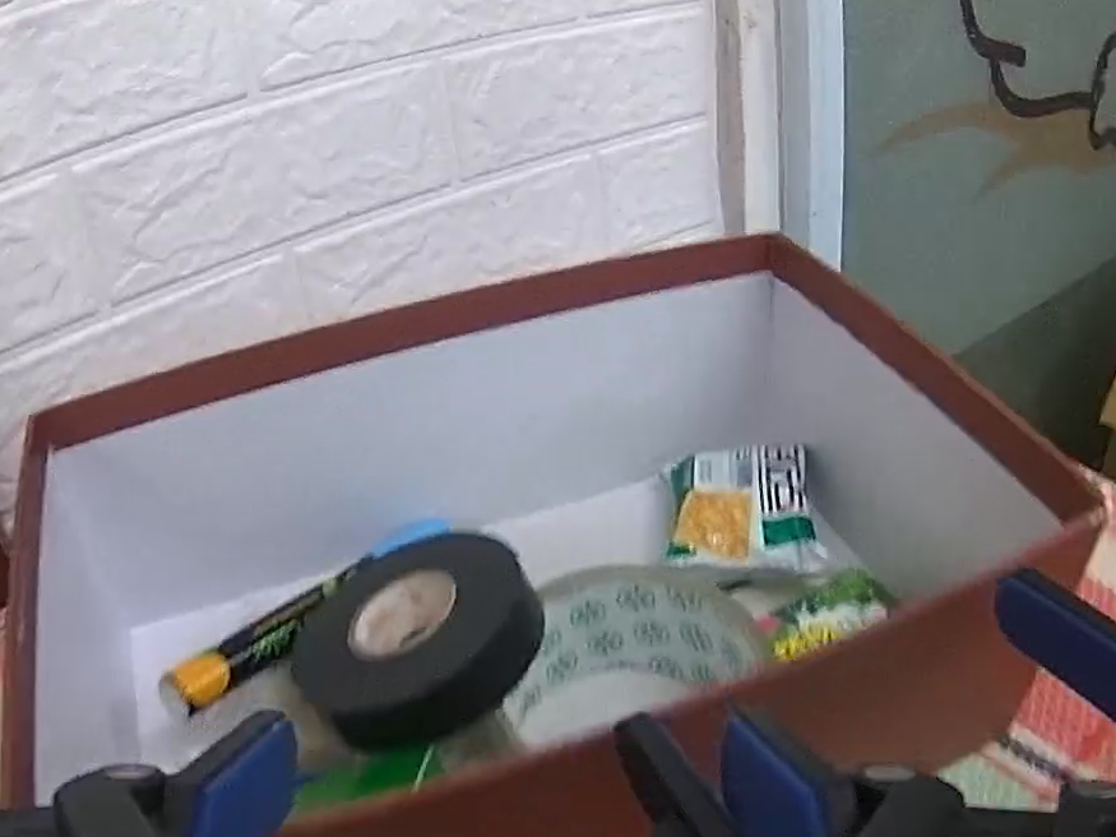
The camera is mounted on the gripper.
Panning which way, left or right, would bring the snack packet at 744,512 through the centre of the view before it exits? Right
Should I advise someone starting from the black tape roll to search to the left in the image for the snack packet at 744,512? No
